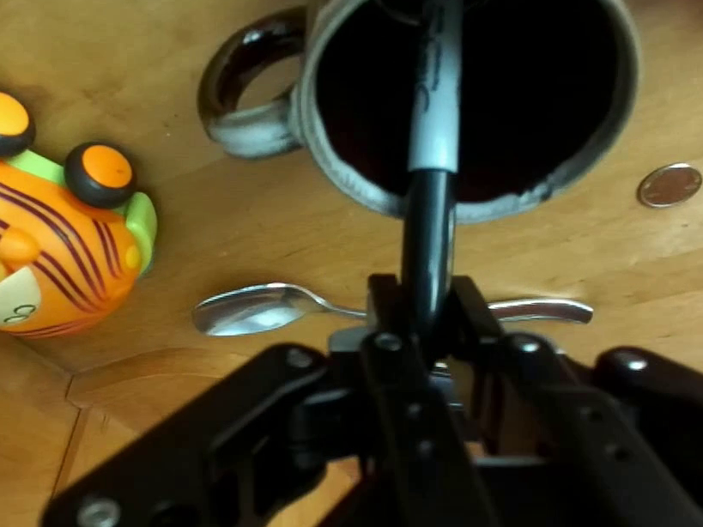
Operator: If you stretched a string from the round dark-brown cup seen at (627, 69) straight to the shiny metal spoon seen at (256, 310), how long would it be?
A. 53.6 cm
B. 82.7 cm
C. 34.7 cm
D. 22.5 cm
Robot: D.
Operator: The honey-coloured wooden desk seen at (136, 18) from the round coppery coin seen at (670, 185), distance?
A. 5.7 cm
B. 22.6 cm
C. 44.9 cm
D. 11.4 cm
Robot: B.
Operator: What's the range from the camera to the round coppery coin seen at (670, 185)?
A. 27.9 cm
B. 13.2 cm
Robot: A.
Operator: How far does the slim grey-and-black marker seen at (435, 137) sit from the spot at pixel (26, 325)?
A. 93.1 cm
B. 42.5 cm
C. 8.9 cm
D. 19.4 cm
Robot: D.
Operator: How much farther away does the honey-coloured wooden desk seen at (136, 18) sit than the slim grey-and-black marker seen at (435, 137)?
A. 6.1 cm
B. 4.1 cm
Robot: A.
